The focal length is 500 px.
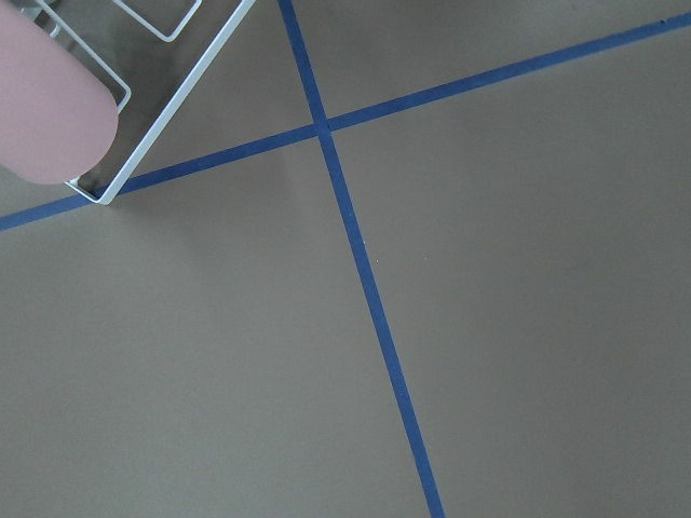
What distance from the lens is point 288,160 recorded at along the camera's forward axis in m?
0.373

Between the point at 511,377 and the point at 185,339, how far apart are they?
242mm

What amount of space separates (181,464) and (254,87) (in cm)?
28.4

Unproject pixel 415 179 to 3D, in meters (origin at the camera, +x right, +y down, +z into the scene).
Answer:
(0.051, -0.061, 0.372)

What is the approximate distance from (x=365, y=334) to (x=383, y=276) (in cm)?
4.4

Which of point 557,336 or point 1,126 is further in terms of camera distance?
point 557,336

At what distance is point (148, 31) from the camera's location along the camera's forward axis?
14.69 inches

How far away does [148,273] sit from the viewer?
0.372m

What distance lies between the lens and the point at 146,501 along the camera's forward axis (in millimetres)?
369

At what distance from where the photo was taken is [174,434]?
0.370 m

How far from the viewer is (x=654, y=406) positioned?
1.209 ft

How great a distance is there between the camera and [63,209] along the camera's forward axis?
1.223 ft

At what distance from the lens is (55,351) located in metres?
0.371

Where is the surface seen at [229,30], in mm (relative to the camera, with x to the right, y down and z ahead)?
(-86, -172, 372)

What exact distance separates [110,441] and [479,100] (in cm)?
37.2

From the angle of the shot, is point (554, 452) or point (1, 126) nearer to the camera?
point (1, 126)

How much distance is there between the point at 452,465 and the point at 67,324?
303mm

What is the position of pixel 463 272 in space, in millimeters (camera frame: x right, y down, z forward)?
(87, 8, 371)

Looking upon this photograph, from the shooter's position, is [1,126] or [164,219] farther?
[164,219]

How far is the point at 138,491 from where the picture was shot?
36.9cm

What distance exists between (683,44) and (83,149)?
1.395 feet
